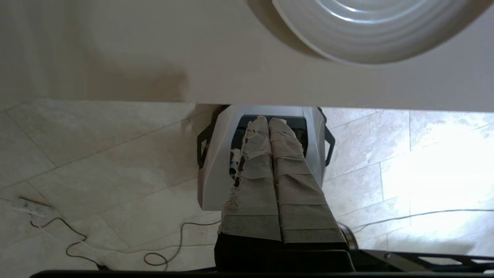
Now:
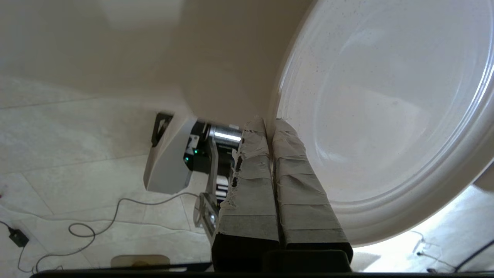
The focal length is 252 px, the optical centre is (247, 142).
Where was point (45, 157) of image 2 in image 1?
[113, 196]
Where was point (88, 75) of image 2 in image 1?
[116, 89]
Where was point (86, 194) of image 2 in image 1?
[152, 224]
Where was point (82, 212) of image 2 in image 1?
[152, 241]
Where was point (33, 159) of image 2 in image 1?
[105, 200]
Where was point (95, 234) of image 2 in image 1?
[167, 261]
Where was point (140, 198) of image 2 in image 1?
[200, 220]
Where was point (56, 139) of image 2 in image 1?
[119, 179]
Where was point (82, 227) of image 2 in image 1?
[155, 256]
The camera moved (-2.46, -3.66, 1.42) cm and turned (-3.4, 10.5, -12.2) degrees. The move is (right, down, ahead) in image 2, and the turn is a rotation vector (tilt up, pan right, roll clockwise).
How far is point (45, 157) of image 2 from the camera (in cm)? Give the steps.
In image 1: (113, 196)
Lens distortion: small
Corrected for the turn = (113, 196) rotated by (3.4, -10.5, 12.2) degrees = (40, 148)
Parallax in y = 148 - 157 = -9 px, too small to triangulate
Depth by eye: about 120.1 cm
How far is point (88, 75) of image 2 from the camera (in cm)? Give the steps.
In image 1: (116, 89)
Lens distortion: small
Corrected for the turn = (116, 89) rotated by (3.4, -10.5, 12.2) degrees = (66, 30)
Parallax in y = 30 - 75 = -45 px
Pixels from centre = 30 - 142 = -112 px
Depth = (focal length * move down - pixels from centre * move ahead) / parallax = (252 * (-3.66) - (-112) * 1.42) / (-45) = (-922.32 - (-159.04)) / (-45) = -763.28 / (-45) = 17.0 cm
